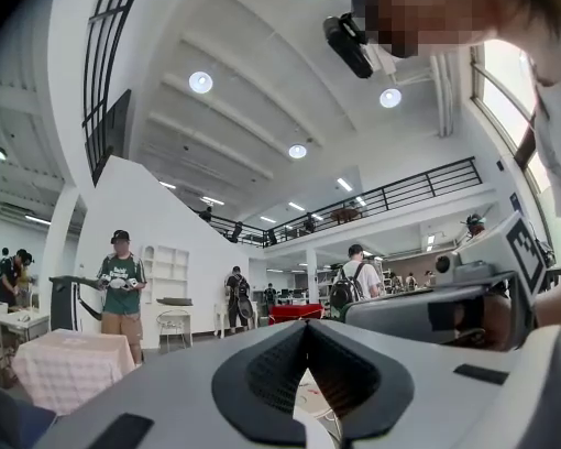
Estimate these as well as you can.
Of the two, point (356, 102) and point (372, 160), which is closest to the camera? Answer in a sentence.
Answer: Point (356, 102) is nearer the lens.
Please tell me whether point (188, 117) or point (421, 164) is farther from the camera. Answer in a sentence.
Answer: Point (188, 117) is further.
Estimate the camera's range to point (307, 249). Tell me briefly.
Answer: Close to 5.10 metres.
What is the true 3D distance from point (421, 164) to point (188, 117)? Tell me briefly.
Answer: Around 6.57 metres, point to point.
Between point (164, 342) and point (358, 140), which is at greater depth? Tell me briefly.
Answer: Point (358, 140), I'd say.
